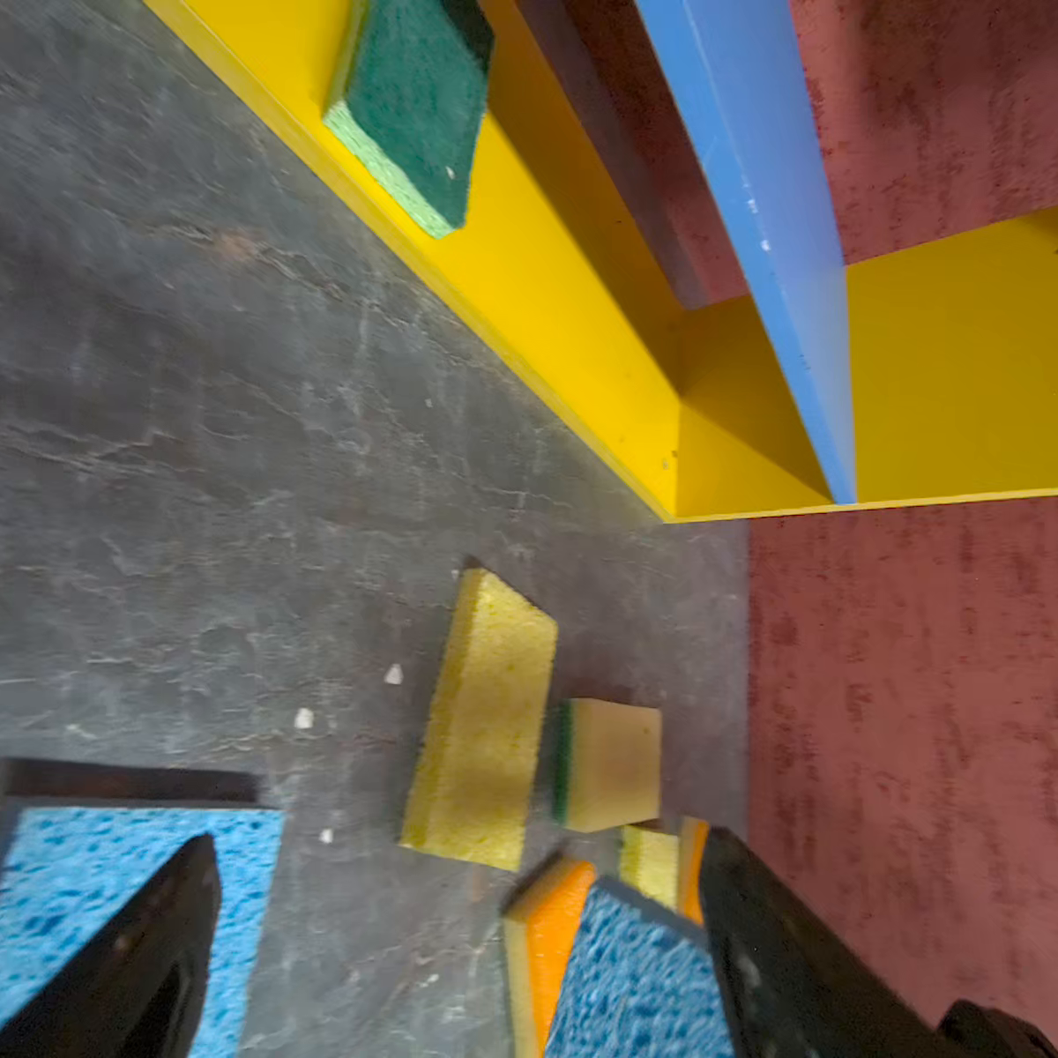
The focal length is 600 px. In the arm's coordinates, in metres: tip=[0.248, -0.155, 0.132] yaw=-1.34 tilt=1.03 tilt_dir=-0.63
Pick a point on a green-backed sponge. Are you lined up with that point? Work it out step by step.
Green-backed sponge: at (614, 765)
Spot straight below the gripper: (108, 756)
Offset right in the picture ≈ 0.291 m
Offset up in the picture ≈ -0.052 m
Picture right, in the arm's axes = (cos(yaw), sin(yaw)) = (cos(-1.34), sin(-1.34)) = (0.229, -0.973)
Picture up, in the arm's axes = (-sin(yaw), cos(yaw)) = (0.973, 0.229)
Move = offset right × picture right + offset up × picture up = 0.291 × (0.229, -0.973) + (-0.052) × (0.973, 0.229) = (0.016, -0.295) m
Goal = tip + move = (0.248, -0.155) + (0.016, -0.295) = (0.264, -0.450) m
Distance to move = √(0.016² + (-0.295)²) = 0.295 m
Lined up (within 0.02 m)? 0.295 ≥ 0.02, so no
